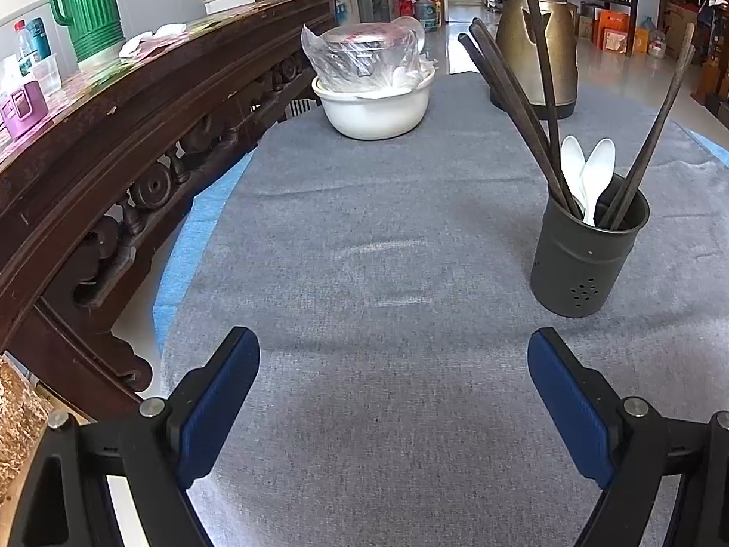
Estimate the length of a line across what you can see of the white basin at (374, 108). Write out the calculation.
True size: about 15.1 cm
Edges: (324, 110), (428, 103)
Apparent size = sqrt((428 - 324)^2 + (110 - 103)^2) = 104 px
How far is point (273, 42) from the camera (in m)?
0.600
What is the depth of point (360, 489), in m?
0.193
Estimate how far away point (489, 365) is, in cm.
25.3
